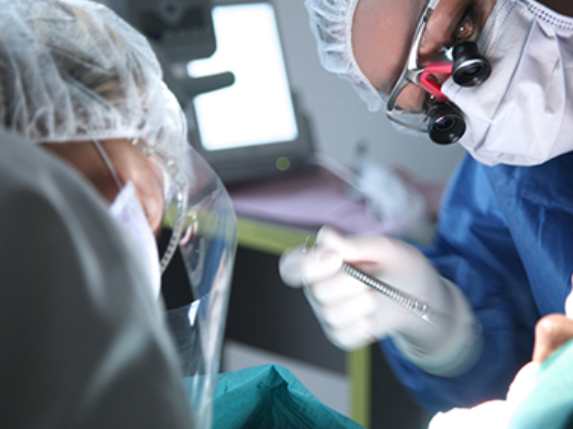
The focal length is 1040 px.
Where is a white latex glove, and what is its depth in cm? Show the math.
Location: (377, 310)
Opposite edges: (288, 251), (480, 349)
Size in pixels = √((480 - 288)² + (349 - 251)²) = 216 px
Real size ≈ 16.7 cm
Depth = focal length · real size / size in pixels = 1040 · 16.7 / 216 = 80.4 cm
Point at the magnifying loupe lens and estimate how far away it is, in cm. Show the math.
Location: (469, 65)
Opposite edges: (463, 43), (475, 85)
Size in pixels = √((475 - 463)² + (85 - 43)²) = 44 px
Real size ≈ 3.0 cm
Depth = focal length · real size / size in pixels = 1040 · 3.0 / 44 = 70.9 cm
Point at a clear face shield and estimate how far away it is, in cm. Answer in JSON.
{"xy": [198, 268], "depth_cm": 65.8}
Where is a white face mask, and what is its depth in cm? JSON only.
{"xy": [542, 82], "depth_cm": 72.5}
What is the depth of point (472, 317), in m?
0.829
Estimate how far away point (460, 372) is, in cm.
81.5
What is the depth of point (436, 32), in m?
0.720
